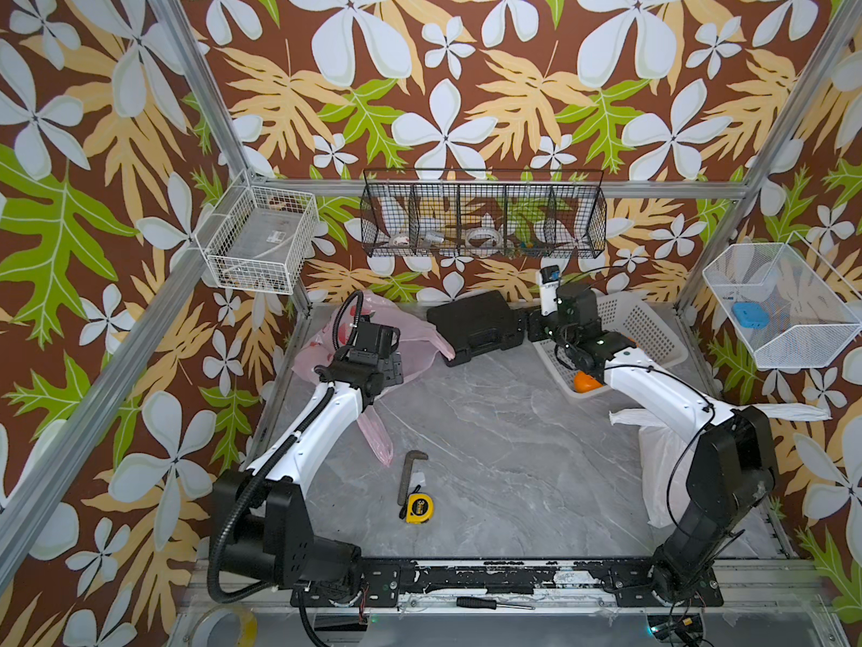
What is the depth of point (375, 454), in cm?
90.1
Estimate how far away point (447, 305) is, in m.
1.159
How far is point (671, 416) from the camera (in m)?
0.533
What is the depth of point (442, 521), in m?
0.834
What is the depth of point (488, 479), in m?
0.892
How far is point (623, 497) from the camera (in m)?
0.867
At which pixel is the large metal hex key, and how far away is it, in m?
(410, 456), 0.914 m
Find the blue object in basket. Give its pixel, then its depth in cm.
(750, 315), 84.2 cm
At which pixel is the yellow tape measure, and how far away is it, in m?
(420, 509), 0.823 m
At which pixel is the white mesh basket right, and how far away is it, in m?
(788, 311), 0.834 m
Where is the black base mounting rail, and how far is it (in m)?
(632, 581), 0.758 m
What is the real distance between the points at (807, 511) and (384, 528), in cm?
86.0
